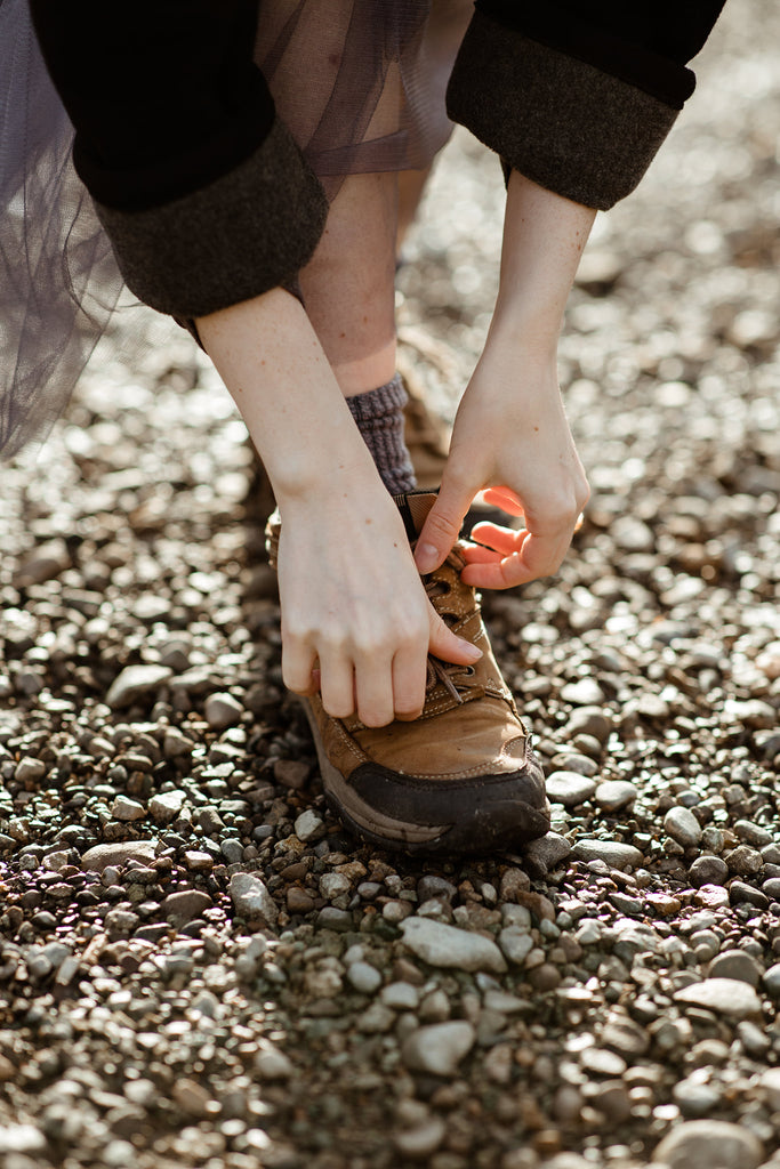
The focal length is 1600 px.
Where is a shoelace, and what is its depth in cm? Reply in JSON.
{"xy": [435, 663], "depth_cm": 76.3}
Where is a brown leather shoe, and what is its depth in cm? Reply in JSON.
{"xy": [439, 748], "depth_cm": 74.2}
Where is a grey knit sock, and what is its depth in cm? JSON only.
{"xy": [385, 433], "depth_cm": 82.5}
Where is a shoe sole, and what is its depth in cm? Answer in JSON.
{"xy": [429, 837], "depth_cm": 72.5}
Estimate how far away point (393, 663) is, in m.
0.707
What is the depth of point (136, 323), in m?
0.871
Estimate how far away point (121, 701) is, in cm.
87.2
